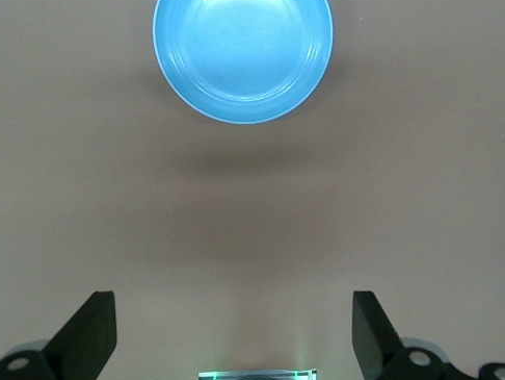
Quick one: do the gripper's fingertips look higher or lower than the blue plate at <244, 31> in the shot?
In the shot, the gripper's fingertips appear lower than the blue plate at <244, 31>.
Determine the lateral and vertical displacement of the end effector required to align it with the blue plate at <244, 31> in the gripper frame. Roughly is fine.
1 centimetre to the left / 17 centimetres up.
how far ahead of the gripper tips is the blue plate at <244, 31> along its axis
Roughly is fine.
Approx. 31 centimetres.
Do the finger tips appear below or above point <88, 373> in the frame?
In the frame, the finger tips are above point <88, 373>.
